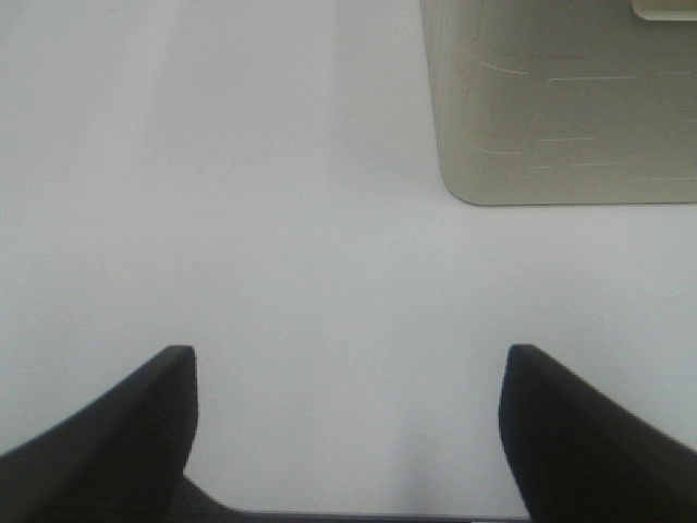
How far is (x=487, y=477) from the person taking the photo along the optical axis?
30.5 cm

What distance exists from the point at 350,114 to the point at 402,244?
0.135 metres

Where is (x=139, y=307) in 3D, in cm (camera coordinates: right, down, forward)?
(-14.0, 4.4, 36.6)

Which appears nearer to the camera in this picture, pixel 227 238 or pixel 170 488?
pixel 170 488

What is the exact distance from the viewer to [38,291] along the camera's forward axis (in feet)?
1.228

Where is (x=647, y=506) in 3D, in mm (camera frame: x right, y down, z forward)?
(37, 33, 68)

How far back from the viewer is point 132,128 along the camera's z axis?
1.495ft

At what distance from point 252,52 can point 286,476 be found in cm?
36.8

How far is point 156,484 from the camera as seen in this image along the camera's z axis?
0.319 feet

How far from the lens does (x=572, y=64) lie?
291mm

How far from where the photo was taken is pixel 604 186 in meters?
0.382

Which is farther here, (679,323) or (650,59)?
(679,323)

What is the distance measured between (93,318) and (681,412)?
36.8 cm

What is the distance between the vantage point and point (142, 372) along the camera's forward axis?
103 mm

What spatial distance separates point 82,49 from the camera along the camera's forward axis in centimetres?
51.1

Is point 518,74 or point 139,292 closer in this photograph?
point 518,74

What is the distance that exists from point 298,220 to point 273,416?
0.143 m

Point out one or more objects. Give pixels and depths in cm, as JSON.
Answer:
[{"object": "beige bin", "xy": [554, 97], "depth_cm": 31.1}]
